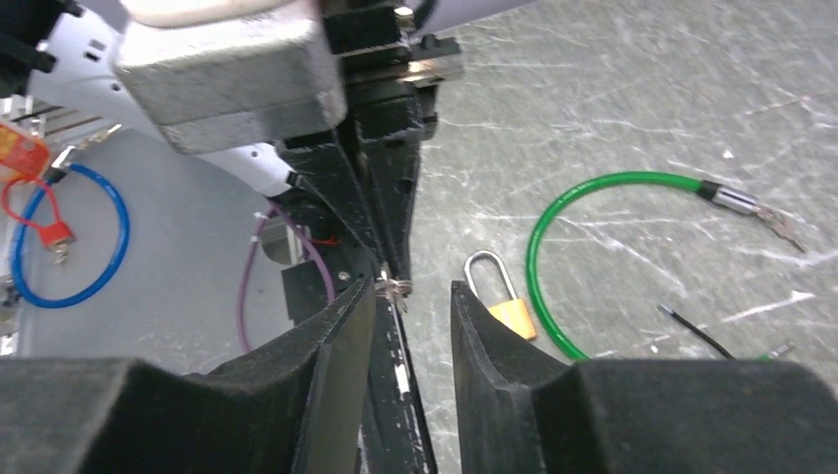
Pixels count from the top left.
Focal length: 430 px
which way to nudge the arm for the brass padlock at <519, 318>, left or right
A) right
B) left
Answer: A)
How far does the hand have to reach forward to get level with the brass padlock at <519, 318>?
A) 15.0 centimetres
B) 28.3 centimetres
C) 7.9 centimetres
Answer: A)
